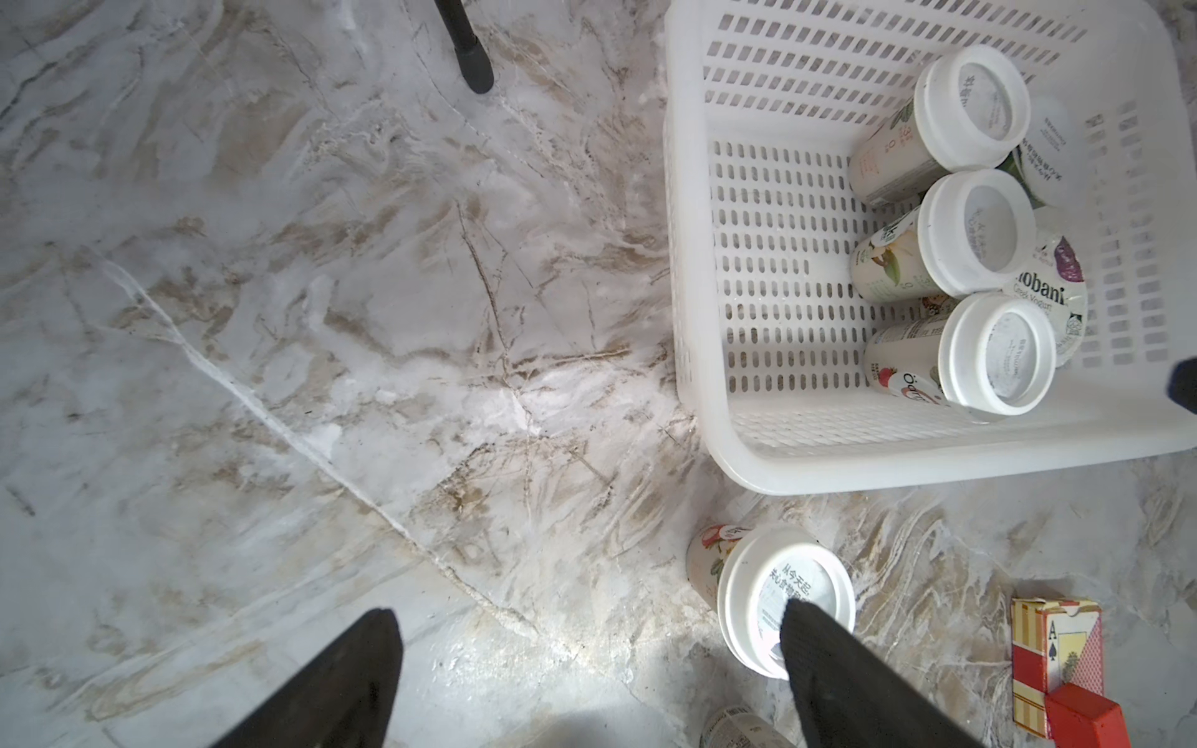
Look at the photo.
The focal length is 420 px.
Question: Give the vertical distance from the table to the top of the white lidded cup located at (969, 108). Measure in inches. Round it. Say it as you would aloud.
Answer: Four inches

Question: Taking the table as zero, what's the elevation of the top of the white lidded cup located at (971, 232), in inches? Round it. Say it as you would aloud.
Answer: Three inches

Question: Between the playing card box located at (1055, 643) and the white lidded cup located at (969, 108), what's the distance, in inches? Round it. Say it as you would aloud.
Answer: Fifteen inches

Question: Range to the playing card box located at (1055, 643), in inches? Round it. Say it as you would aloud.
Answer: Thirteen inches

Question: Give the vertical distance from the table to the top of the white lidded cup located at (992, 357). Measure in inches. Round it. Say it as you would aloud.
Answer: Four inches

